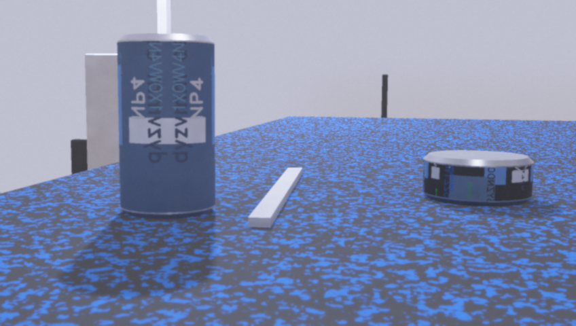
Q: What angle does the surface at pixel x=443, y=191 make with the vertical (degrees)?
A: 0°
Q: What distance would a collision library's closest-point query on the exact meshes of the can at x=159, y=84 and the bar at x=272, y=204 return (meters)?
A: 0.031 m
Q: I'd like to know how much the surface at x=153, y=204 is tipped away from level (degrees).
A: 90°
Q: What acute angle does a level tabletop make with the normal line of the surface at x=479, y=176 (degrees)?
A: 0°
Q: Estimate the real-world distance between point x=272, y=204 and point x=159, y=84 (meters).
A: 0.114 m
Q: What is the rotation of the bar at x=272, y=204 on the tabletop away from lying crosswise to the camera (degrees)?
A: 84°
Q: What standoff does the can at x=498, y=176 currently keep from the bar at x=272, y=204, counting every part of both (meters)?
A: 0.108 m
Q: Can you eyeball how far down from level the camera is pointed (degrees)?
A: 7°
